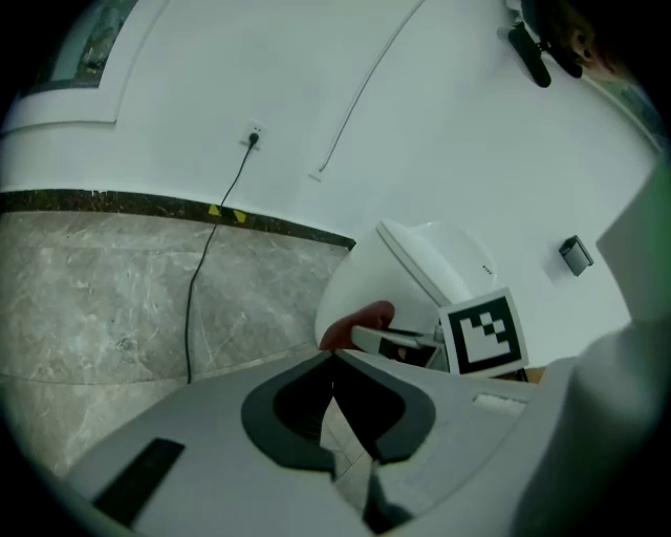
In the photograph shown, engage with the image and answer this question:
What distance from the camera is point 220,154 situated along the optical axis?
43.3cm

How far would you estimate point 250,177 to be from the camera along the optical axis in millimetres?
561

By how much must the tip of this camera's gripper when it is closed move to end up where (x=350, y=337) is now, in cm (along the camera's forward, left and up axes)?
(10.4, -1.4, -4.3)

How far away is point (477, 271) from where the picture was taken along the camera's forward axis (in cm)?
49.6

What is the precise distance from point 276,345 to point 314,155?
2.535ft

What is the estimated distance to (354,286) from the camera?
0.336 metres

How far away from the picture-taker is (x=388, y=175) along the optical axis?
0.920 metres

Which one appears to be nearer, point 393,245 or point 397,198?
point 393,245

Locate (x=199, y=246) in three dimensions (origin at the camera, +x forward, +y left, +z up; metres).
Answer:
(0.481, 0.502, 0.082)

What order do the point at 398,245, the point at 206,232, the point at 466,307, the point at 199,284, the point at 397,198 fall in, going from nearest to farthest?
the point at 466,307
the point at 398,245
the point at 199,284
the point at 206,232
the point at 397,198

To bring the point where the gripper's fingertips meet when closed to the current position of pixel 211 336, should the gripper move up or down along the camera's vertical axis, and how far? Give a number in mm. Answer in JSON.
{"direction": "down", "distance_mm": 123}

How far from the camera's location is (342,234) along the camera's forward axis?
114.5 centimetres

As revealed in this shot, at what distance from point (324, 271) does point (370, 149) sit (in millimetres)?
709

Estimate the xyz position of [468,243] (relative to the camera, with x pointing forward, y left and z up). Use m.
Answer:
(0.534, -0.542, 0.104)

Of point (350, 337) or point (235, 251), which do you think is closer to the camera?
point (350, 337)

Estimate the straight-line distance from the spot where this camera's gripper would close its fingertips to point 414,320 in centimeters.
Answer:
20.1

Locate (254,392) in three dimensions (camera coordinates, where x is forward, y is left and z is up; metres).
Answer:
(0.052, 0.034, -0.052)

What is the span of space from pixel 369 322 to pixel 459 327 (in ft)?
0.402

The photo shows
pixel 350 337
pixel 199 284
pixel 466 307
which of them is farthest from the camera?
pixel 199 284

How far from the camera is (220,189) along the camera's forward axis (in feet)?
1.720

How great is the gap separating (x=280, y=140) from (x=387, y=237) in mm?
594

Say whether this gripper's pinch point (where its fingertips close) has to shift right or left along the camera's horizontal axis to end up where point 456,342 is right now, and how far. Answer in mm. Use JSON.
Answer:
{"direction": "right", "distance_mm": 90}

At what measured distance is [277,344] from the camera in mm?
439

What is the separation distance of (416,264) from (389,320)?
0.101 m

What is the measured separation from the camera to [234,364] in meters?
0.328

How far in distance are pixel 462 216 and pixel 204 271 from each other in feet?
4.178

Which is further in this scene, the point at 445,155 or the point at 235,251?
the point at 445,155
